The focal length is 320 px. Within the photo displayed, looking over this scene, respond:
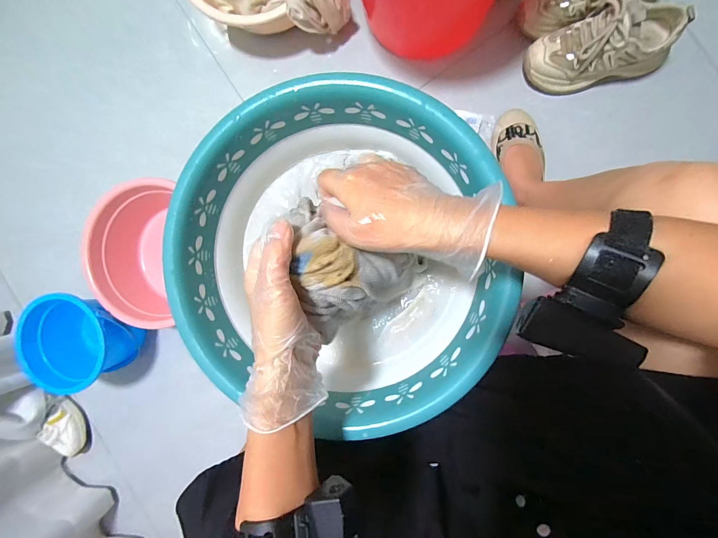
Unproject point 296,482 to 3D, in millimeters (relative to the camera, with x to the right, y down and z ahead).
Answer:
(-48, 165, 246)

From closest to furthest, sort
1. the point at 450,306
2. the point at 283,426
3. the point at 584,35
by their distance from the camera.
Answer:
the point at 283,426 → the point at 450,306 → the point at 584,35

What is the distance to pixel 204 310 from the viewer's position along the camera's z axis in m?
0.379

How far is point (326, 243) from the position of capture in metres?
0.263

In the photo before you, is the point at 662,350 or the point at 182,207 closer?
the point at 662,350

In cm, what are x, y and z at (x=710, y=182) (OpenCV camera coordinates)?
(24.3, -6.0, 22.0)

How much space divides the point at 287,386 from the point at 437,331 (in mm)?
229

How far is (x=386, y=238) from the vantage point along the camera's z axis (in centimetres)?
25.4

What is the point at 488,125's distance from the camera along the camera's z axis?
2.175ft

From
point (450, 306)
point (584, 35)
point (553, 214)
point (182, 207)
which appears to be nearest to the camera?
point (553, 214)

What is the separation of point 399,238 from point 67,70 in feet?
3.677

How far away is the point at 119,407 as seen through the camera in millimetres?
832

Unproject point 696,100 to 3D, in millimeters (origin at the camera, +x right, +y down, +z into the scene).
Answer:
(690, -344, 651)

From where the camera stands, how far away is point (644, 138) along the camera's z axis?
2.308ft

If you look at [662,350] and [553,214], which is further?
[662,350]

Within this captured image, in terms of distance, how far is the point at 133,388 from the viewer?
2.763 ft

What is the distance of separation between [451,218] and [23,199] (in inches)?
46.83

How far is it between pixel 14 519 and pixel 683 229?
1254mm

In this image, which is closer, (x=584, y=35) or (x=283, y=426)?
(x=283, y=426)

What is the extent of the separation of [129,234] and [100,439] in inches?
21.98

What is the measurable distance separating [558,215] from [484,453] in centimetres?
30.0

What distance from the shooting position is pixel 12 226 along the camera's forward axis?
86.6 centimetres

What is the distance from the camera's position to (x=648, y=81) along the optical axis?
0.639 meters
